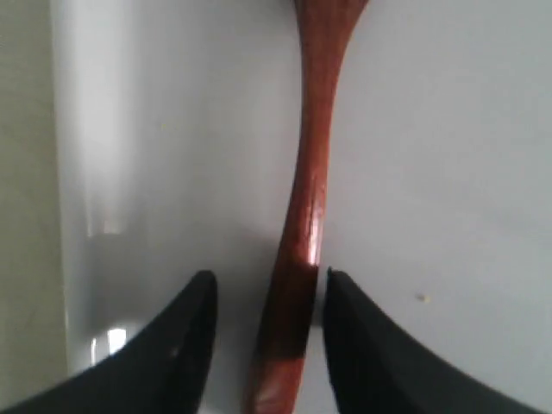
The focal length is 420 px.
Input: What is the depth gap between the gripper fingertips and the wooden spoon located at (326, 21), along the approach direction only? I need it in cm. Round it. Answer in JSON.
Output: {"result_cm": 1}
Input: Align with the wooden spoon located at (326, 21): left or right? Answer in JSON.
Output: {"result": "right"}
